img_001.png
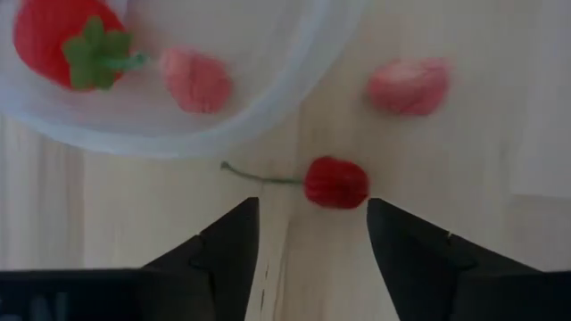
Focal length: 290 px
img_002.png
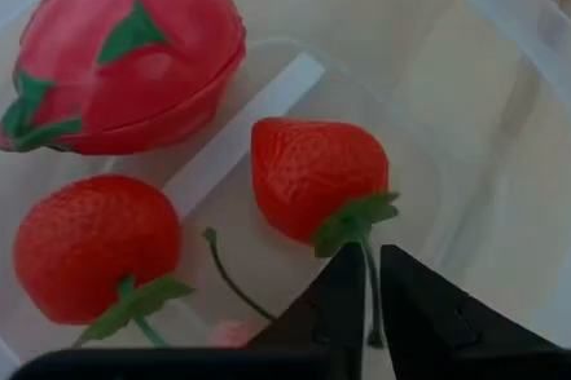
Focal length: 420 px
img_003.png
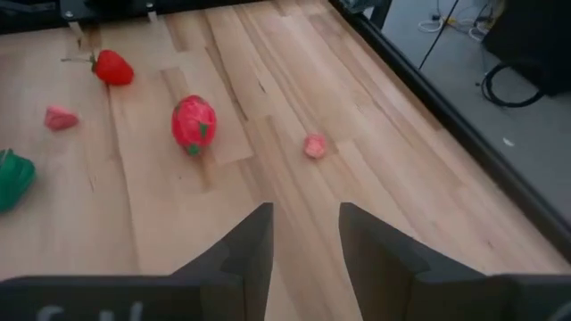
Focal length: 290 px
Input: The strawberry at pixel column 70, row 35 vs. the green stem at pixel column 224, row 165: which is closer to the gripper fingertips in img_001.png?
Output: green stem
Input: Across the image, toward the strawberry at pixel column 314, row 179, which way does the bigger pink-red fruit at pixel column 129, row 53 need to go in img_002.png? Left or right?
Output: right
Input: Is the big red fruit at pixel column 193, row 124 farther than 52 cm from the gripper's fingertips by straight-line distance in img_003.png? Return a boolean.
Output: false
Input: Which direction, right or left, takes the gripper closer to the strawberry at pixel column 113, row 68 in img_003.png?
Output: left
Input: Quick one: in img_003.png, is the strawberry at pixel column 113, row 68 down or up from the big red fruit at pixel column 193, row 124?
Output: up
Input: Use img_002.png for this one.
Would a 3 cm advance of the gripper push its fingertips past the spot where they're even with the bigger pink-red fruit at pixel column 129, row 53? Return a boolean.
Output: true
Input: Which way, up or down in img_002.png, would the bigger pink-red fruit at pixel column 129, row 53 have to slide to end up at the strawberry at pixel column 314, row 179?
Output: down
